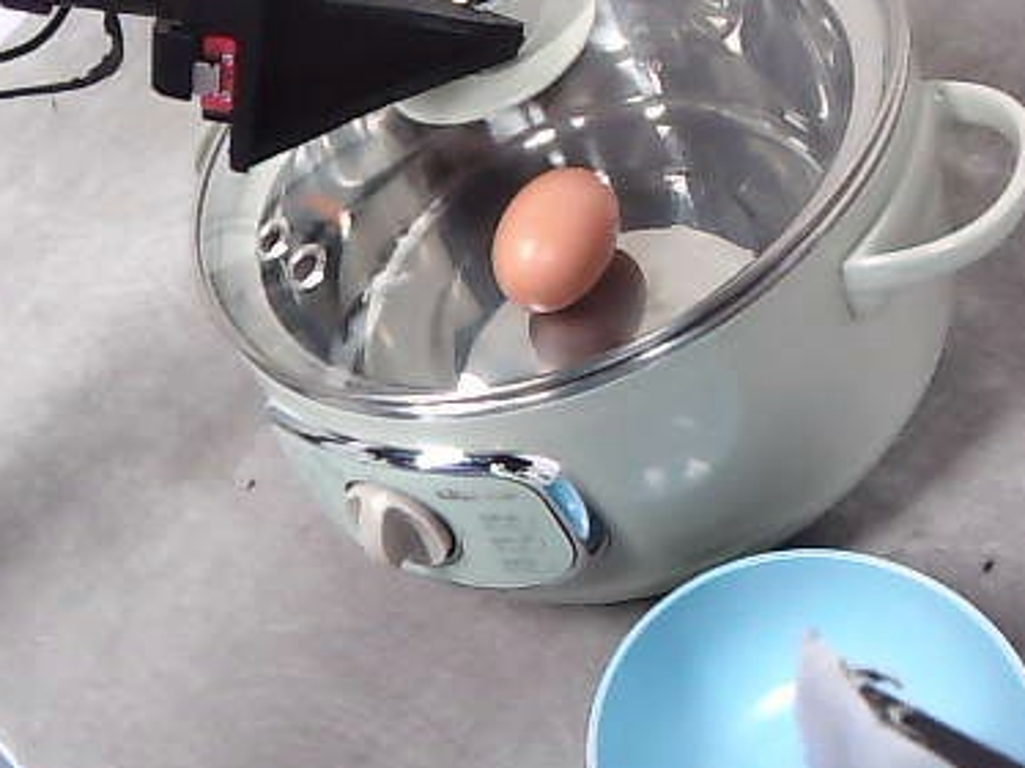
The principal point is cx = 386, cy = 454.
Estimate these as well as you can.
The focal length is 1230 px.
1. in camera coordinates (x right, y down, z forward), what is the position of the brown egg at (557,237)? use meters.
0.061, -0.077, 0.438
